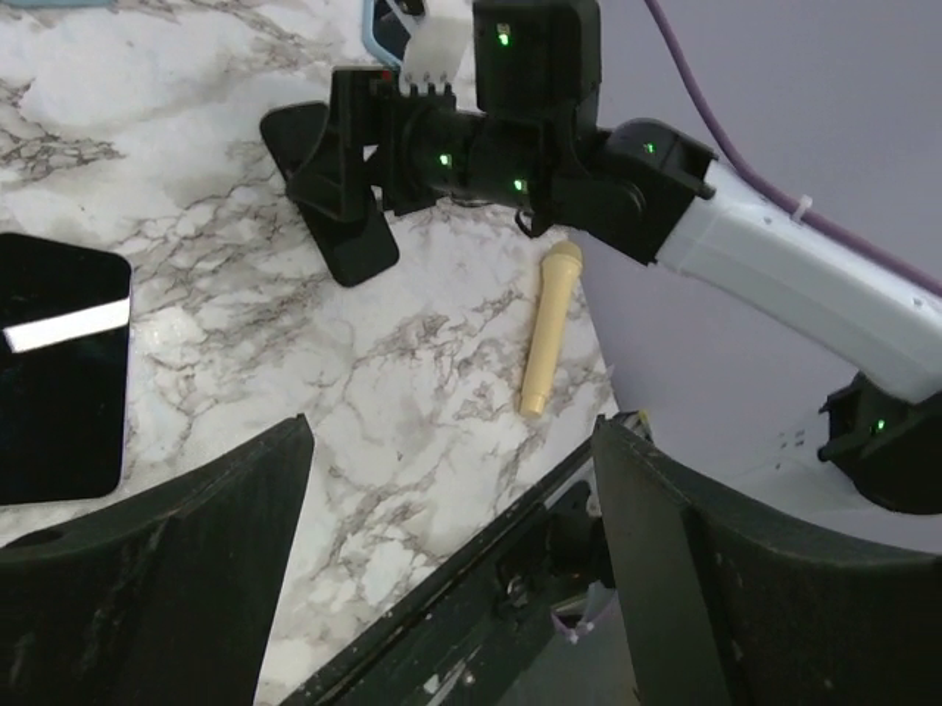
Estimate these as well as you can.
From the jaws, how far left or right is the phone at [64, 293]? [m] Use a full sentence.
To be in line with the phone at [64, 293], the fingertips should slide 0.226 metres to the left.
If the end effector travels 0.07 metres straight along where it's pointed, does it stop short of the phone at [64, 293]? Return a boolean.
True
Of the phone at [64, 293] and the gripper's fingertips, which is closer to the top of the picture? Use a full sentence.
The phone at [64, 293] is closer to the top edge than the gripper's fingertips.
